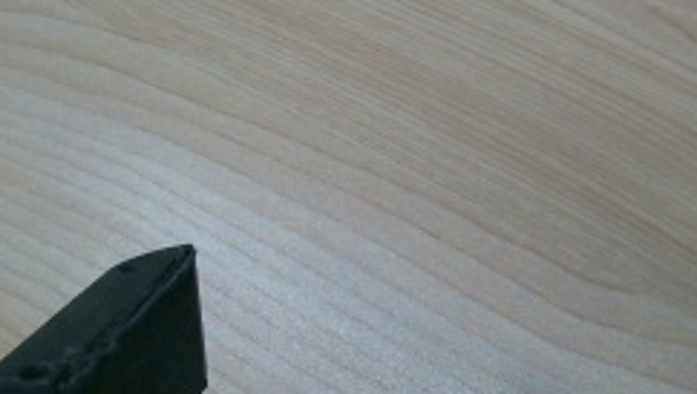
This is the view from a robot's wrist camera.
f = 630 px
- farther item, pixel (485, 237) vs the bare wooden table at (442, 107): the bare wooden table at (442, 107)
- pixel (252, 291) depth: 6.1 inches
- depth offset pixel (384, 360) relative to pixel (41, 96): -2.2 inches
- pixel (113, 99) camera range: 7.7 inches
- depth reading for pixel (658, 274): 5.7 inches
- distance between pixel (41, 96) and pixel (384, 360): 5.2 inches
